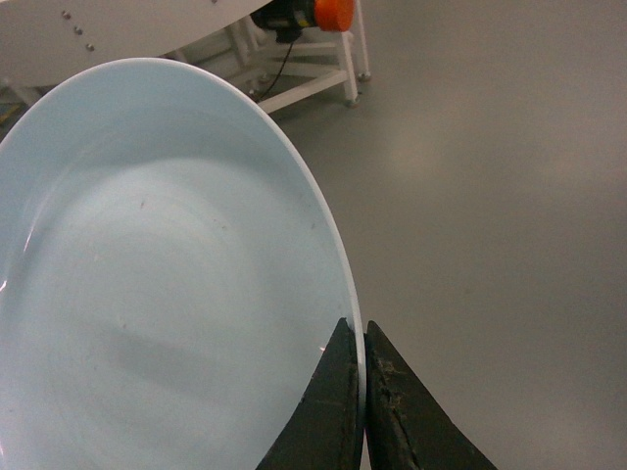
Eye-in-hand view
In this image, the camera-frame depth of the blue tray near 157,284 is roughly 0.14m.
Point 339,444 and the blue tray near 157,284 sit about 0.10m from each other.
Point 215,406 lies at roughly 0.12m from the camera.
